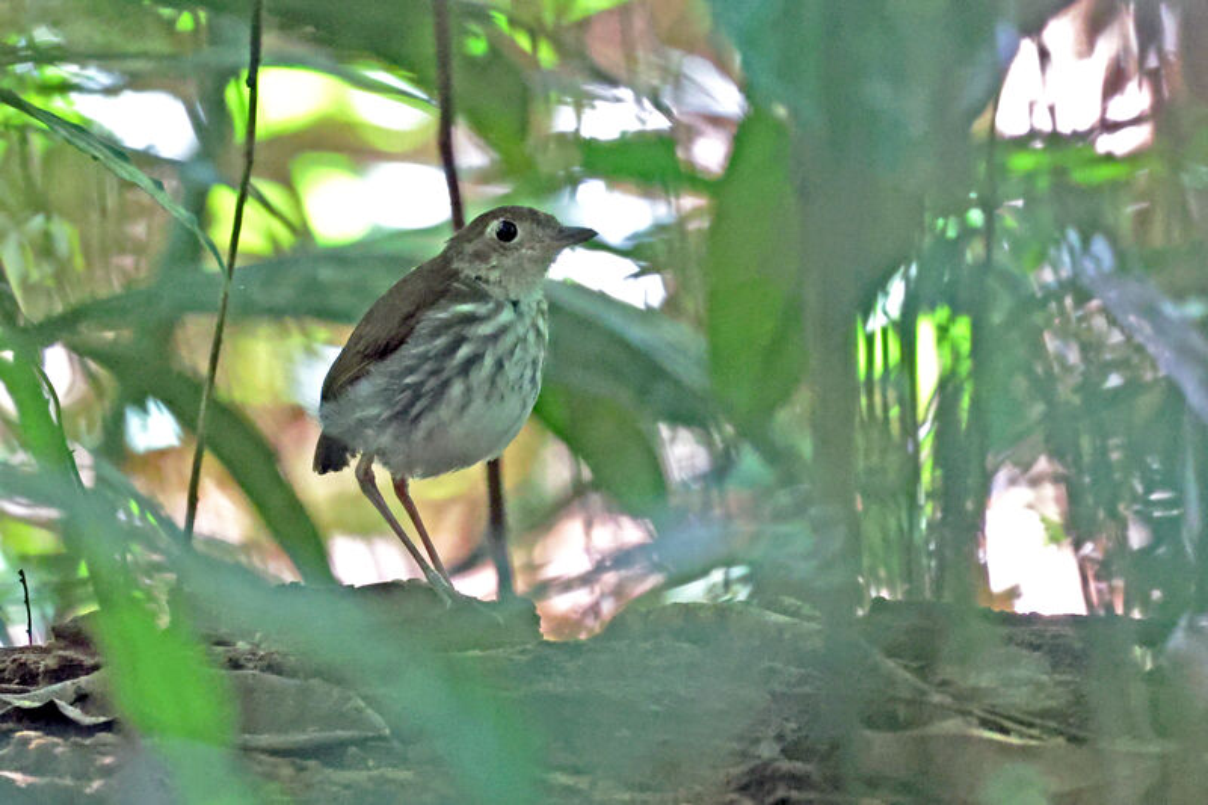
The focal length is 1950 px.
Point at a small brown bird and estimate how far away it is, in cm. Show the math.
Pixel: (444, 364)
Opposite edges: (366, 494), (538, 210)
Apparent size = √((538 − 366)² + (494 − 210)²) = 332 px
Actual size ≈ 11.5 cm
Distance from the camera = focal length × actual size / apparent size = 1950 × 11.5 / 332 = 67.5 cm
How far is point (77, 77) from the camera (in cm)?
62.0
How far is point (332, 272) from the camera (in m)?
0.61
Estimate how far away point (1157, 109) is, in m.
0.37
